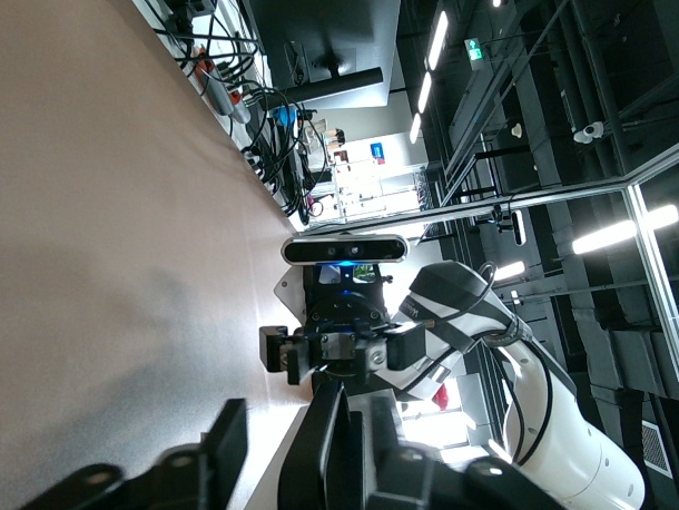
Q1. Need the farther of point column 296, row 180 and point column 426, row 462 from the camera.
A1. It's point column 296, row 180.

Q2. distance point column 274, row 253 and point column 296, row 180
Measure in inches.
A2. The distance is about 14.5 inches.

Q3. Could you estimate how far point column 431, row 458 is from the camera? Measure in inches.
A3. The camera is 4.6 inches from point column 431, row 458.

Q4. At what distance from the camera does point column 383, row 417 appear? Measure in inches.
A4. Maybe 5.6 inches.

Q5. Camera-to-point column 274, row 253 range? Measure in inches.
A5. Approximately 41.0 inches.

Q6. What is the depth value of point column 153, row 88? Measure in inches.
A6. Its depth is about 18.9 inches.

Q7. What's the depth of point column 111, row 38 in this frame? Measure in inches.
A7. It's roughly 15.9 inches from the lens.

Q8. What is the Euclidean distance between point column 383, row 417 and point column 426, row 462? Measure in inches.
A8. roughly 1.2 inches

